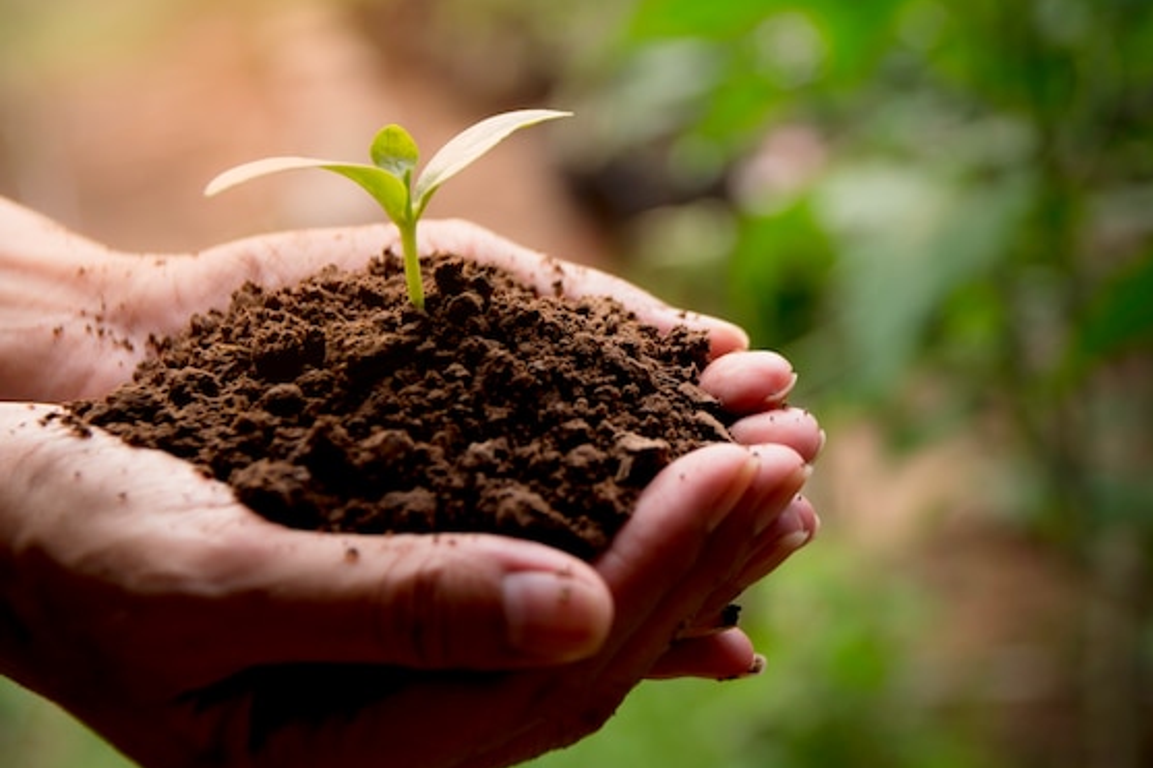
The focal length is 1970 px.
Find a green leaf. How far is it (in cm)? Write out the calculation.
Pixel: (350, 170)
Edge pixels: (212, 181), (408, 191)
Span in the image = √((408 − 212)² + (191 − 181)²) = 196 px
True span ≈ 3.6 cm
Depth = focal length × true span ÷ span in the image = 1970 × 3.6 ÷ 196 = 36.2 cm
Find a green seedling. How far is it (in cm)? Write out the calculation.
Pixel: (400, 176)
Edge pixels: (205, 193), (570, 114)
Span in the image = √((570 − 205)² + (193 − 114)²) = 373 px
True span ≈ 6.8 cm
Depth = focal length × true span ÷ span in the image = 1970 × 6.8 ÷ 373 = 35.9 cm
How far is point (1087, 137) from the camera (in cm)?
54.6
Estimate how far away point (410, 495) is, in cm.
33.3
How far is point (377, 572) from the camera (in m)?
0.309
